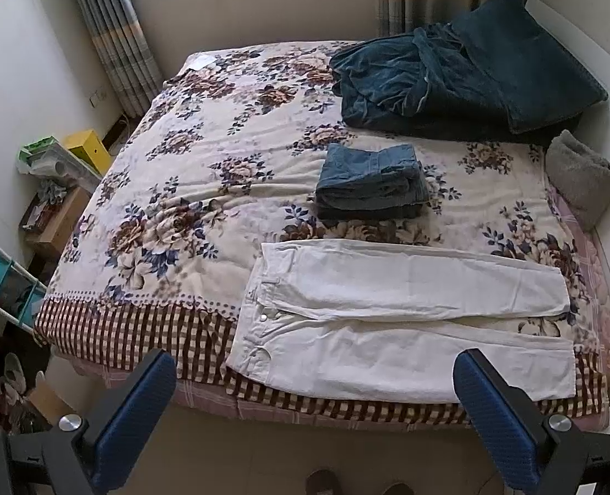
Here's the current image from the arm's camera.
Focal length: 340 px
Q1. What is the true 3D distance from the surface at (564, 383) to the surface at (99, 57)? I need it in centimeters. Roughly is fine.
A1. 301 centimeters

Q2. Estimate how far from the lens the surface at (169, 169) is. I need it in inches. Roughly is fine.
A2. 45 inches

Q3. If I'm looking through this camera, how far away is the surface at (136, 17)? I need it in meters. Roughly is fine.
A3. 1.64 meters

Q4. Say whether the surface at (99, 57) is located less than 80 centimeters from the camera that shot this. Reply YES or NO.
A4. NO

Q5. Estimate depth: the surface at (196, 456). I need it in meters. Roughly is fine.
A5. 1.01 meters

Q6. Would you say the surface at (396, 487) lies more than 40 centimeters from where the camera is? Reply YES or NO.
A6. YES

